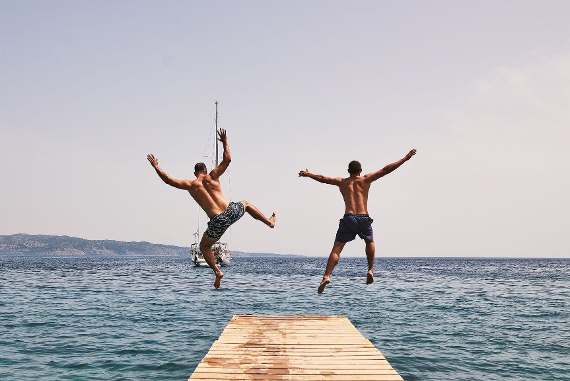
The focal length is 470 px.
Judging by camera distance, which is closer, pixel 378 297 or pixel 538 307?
pixel 538 307

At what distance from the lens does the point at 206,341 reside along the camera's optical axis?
63.7 feet

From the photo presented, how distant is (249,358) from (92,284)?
49.2 metres

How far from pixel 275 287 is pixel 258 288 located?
10.6 feet

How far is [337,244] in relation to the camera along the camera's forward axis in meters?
11.2

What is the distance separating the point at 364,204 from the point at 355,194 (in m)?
0.36

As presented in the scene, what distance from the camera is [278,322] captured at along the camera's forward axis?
54.9 feet

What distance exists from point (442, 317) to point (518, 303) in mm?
12886

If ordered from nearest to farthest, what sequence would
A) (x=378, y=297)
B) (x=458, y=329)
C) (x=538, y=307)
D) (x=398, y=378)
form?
1. (x=398, y=378)
2. (x=458, y=329)
3. (x=538, y=307)
4. (x=378, y=297)

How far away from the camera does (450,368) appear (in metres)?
15.7

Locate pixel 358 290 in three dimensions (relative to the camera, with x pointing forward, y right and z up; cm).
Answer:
(4939, 769, -1057)

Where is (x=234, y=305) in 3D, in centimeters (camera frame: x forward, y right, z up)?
(3332, -365, -831)

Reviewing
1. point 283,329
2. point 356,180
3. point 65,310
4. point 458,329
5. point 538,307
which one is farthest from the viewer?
point 538,307

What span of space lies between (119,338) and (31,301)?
714 inches

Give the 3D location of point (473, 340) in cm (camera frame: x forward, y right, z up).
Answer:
(2098, 835, -669)

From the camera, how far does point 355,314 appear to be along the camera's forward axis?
29.3 metres

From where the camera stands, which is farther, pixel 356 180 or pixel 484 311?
pixel 484 311

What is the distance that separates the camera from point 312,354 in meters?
11.2

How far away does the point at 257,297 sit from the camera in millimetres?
39986

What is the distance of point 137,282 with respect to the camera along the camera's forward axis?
58907mm

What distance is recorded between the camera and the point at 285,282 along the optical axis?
64.7 m

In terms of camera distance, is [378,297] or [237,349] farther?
[378,297]

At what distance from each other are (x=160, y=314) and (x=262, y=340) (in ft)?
53.8
